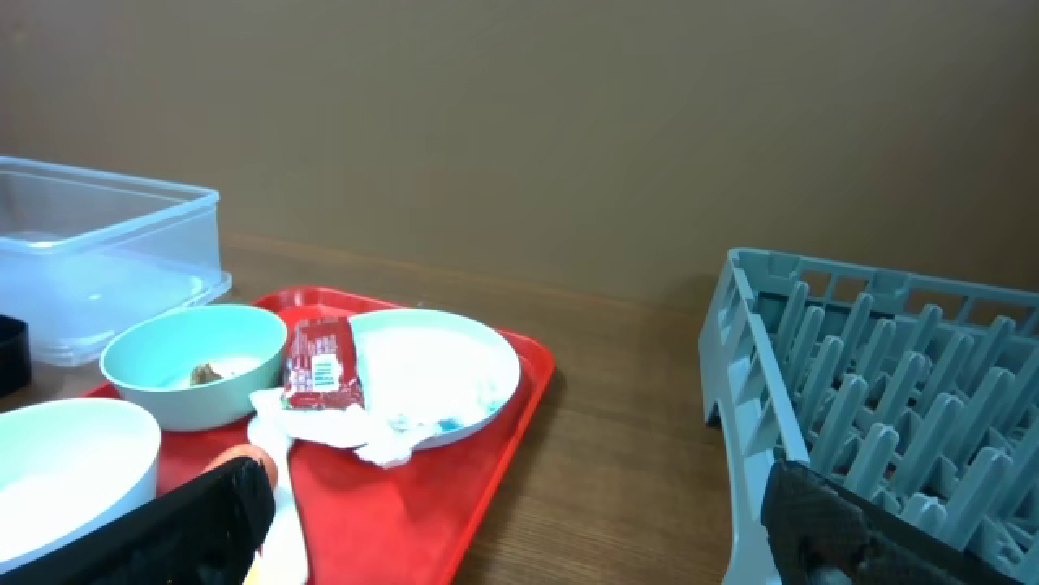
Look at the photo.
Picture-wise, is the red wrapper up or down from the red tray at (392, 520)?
up
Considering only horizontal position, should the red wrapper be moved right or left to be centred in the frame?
right
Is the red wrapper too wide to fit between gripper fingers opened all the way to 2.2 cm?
yes
